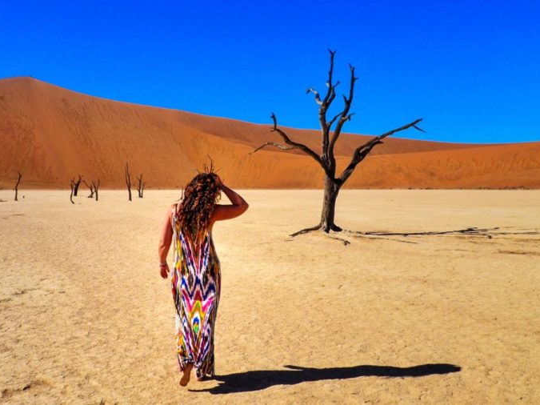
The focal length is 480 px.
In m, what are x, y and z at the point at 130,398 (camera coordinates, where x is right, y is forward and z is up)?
(-1.08, 3.68, -1.50)

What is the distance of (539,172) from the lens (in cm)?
5938

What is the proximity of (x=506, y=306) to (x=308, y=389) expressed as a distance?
3.75 meters

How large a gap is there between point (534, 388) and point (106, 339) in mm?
4005

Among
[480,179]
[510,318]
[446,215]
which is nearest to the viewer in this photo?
[510,318]

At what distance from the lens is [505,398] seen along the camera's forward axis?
3646 mm

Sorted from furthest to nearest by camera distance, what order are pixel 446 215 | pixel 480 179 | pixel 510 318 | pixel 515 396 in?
pixel 480 179, pixel 446 215, pixel 510 318, pixel 515 396

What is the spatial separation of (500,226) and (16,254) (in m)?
14.8

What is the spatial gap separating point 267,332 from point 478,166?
71433 mm

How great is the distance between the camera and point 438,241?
12.6 metres

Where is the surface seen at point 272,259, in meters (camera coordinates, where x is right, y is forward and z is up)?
(0.05, 10.02, -1.20)

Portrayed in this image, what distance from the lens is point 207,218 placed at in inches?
146

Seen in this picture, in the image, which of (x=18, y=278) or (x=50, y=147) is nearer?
(x=18, y=278)

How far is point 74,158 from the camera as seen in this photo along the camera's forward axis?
69.6 meters

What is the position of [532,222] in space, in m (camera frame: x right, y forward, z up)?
(9.82, 17.74, -0.73)

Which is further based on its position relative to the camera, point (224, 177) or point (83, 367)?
point (224, 177)

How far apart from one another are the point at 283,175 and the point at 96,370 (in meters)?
70.0

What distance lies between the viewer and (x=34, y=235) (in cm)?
1354

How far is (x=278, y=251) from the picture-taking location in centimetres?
1101

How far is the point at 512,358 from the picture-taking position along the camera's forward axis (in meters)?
4.43

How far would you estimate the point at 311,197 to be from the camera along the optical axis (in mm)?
40901

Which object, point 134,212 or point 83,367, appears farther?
point 134,212

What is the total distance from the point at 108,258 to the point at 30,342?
5.18 meters
